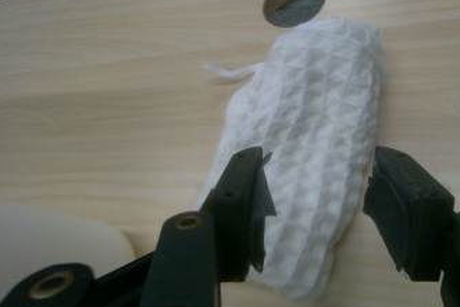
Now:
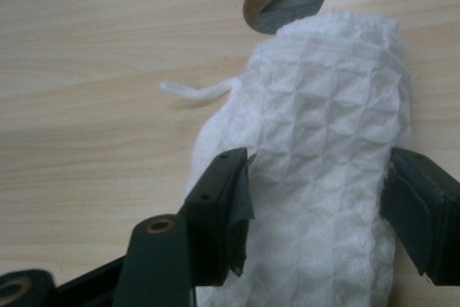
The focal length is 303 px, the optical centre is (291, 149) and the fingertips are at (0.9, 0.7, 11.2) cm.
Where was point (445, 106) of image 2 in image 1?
[401, 83]
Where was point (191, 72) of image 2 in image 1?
[221, 53]
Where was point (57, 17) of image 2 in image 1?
[115, 6]
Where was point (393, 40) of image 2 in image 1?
[372, 40]
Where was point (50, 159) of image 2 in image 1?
[111, 113]
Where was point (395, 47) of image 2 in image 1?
[373, 45]
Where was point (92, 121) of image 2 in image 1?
[144, 86]
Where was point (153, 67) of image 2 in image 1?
[193, 49]
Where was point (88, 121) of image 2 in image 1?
[140, 86]
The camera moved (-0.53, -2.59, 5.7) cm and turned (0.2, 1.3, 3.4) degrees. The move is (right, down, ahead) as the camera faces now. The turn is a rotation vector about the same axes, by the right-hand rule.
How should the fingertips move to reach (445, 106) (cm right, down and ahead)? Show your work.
Same point in image 1: (401, 83)
Lens distortion: small
Without the rotation = (401, 83) rotated by (-0.2, -1.3, -3.4) degrees = (389, 78)
Disparity in x = 389 - 445 = -56 px
Pixels from centre = 389 - 291 = 98 px
Depth = (focal length * move right - pixels from centre * move ahead) / disparity = (303 * (-0.53) - 98 * 5.7) / (-56) = (-160.59 - 558.6) / (-56) = -719.19 / (-56) = 12.8 cm
Right of the camera = (x - centre x) * depth / focal length = (445 - 291) * 12.8 / 303 = 6.5 cm
Down from the camera = (y - centre y) * depth / focal length = (106 - 149) * 12.8 / 303 = -1.8 cm
From the fingertips = (right, down, depth) - fingertips = (6.5, -1.8, 12.8) - (0.9, 0.7, 11.2) = (5.6, -2.5, 1.6) cm
If I closed now, would that point be between the fingertips? no
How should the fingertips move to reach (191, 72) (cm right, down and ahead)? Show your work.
Same point in image 1: (221, 53)
Lens distortion: small
Without the rotation = (221, 53) rotated by (-0.2, -1.3, -3.4) degrees = (208, 58)
Disparity in x = 208 - 191 = 17 px
Pixels from centre = 208 - 291 = -83 px
Depth = (focal length * move right - pixels from centre * move ahead) / disparity = (303 * (-0.53) - (-83) * 5.7) / 17 = (-160.59 - (-473.1)) / 17 = 312.51 / 17 = 18.4 cm
Right of the camera = (x - centre x) * depth / focal length = (191 - 291) * 18.4 / 303 = -6.1 cm
Down from the camera = (y - centre y) * depth / focal length = (72 - 149) * 18.4 / 303 = -4.7 cm
From the fingertips = (right, down, depth) - fingertips = (-6.1, -4.7, 18.4) - (0.9, 0.7, 11.2) = (-7.0, -5.4, 7.2) cm
If I closed now, would that point be between the fingertips? no
